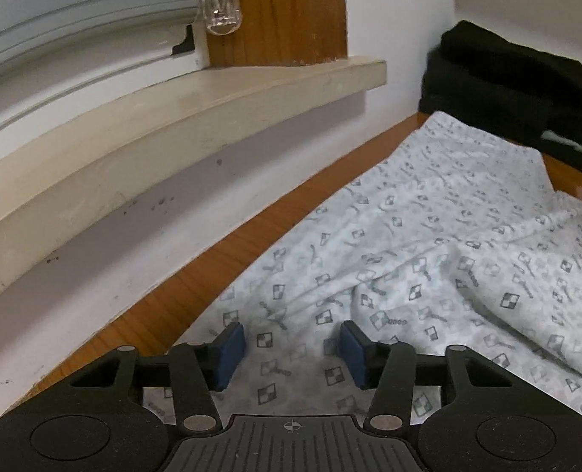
Checking: how far is the spot at (275, 79) from my camera right now in millimeters?

That's 192 millimetres.

Which is nearer to us in this shot, the spot at (423, 110) or the spot at (98, 242)?

The spot at (98, 242) is nearer.

Estimate the distance that separates the spot at (423, 110) and the spot at (410, 7). Measure in millimeters.

About 191 millimetres.

Need the farther of the spot at (372, 160) and the spot at (87, 211) from the camera.

The spot at (372, 160) is further.

How far is it from the spot at (87, 211) over to the spot at (98, 242) in millimeters?

56 millimetres

